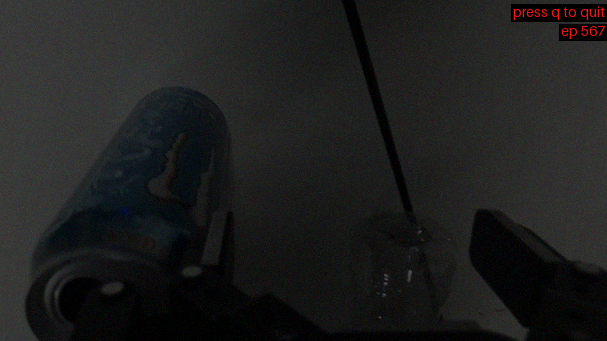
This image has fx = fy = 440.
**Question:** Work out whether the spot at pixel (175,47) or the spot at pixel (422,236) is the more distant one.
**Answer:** spot at pixel (422,236)

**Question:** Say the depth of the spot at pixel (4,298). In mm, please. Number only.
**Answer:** 304

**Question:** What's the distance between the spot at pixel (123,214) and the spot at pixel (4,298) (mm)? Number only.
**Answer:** 248

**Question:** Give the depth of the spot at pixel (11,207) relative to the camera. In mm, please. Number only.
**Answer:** 281

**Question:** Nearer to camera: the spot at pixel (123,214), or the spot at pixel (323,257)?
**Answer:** spot at pixel (123,214)

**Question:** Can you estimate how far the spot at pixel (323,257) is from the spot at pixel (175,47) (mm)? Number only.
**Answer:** 195

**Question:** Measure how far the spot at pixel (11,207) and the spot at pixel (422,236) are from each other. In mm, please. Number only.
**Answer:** 285

